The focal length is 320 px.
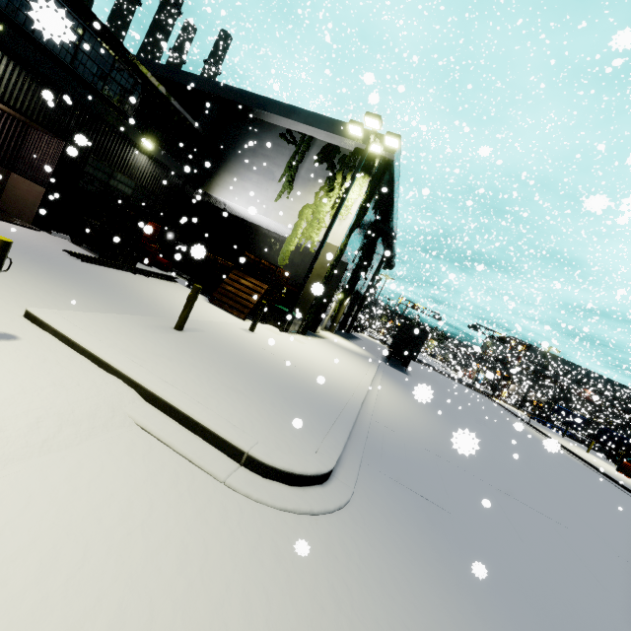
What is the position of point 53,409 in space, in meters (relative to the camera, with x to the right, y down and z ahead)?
(-2.79, 1.00, 3.36)

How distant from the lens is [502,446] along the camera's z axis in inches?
552

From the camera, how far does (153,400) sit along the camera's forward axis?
4352 millimetres

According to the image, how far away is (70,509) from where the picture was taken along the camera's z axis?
2.54 meters

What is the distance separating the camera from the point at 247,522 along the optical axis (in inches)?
128

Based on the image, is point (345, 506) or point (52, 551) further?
point (345, 506)

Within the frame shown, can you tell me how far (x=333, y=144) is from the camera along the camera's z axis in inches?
665

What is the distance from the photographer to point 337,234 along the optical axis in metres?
16.1

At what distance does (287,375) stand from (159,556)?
5.67 meters

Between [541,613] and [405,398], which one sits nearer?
[541,613]

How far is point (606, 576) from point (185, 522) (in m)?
8.04

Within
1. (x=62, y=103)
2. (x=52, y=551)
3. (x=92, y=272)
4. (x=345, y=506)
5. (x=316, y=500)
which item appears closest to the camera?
(x=52, y=551)

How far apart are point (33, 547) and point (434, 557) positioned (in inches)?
169

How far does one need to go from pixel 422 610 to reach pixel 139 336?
589cm

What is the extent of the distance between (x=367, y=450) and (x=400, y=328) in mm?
19138

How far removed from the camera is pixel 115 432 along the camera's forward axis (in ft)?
11.9

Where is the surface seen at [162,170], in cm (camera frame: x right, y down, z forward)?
(-781, -741, 1608)

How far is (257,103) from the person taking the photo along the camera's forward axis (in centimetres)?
1698

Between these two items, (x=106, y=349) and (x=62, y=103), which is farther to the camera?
(x=62, y=103)

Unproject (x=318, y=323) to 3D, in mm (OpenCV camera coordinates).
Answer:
(220, 535, 20141)

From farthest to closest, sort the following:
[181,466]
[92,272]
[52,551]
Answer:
[92,272] → [181,466] → [52,551]

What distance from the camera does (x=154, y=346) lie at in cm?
588

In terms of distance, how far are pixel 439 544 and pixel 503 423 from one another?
22.3m
